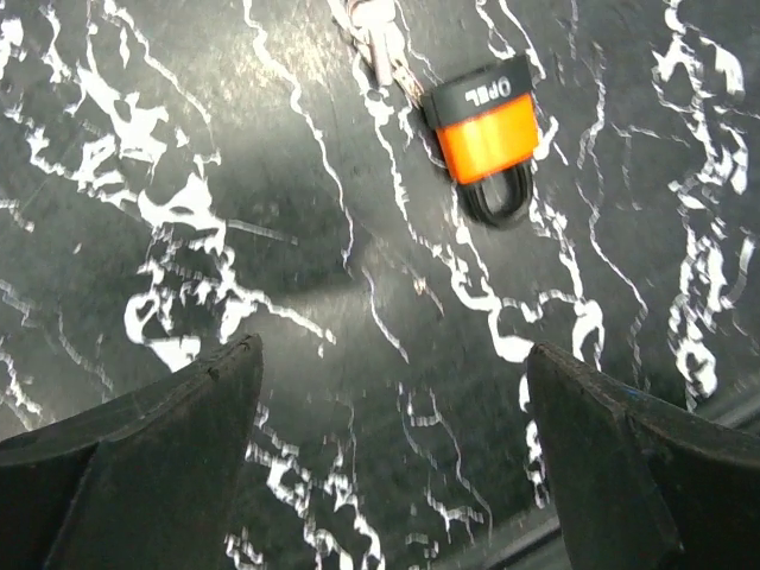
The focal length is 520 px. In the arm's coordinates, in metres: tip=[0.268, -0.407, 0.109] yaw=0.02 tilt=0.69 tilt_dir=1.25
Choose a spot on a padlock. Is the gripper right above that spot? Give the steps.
Padlock: at (477, 107)
Where the gripper would land: (339, 281)
Offset right in the picture: about 0.054 m
Offset up in the picture: about 0.075 m
Picture right, in the arm's axes = (cos(yaw), sin(yaw)) = (cos(0.02), sin(0.02)) = (1.000, 0.020)
Picture up, in the arm's axes = (-sin(yaw), cos(yaw)) = (-0.020, 1.000)
Move = offset right * picture right + offset up * picture up = 0.054 * (1.000, 0.020) + 0.075 * (-0.020, 1.000) = (0.052, 0.076) m
Target = tip + move = (0.268, -0.407) + (0.052, 0.076) = (0.320, -0.331) m
Distance to move = sqrt(0.052^2 + 0.076^2) = 0.092 m
Lined up (within 0.02 m)? 0.092 >= 0.02, so no
